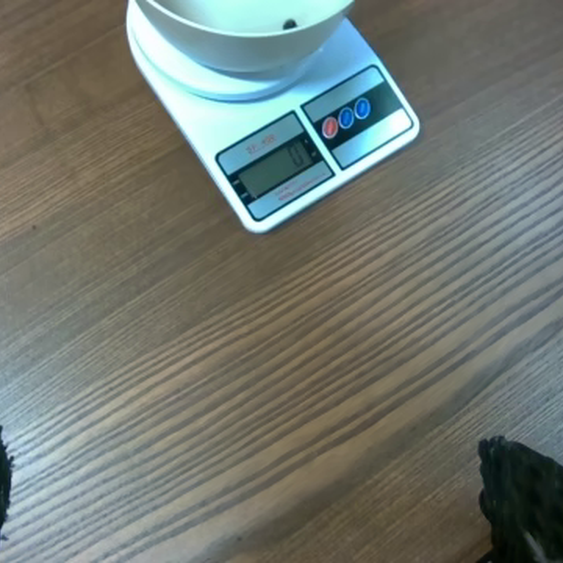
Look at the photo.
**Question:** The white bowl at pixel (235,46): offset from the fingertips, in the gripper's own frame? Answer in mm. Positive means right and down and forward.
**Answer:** -11, -66, 244

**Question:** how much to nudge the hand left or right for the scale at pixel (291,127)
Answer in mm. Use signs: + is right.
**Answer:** 25

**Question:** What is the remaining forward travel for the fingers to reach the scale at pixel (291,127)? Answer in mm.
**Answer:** 297

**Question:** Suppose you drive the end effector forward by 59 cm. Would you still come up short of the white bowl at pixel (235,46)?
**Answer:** No

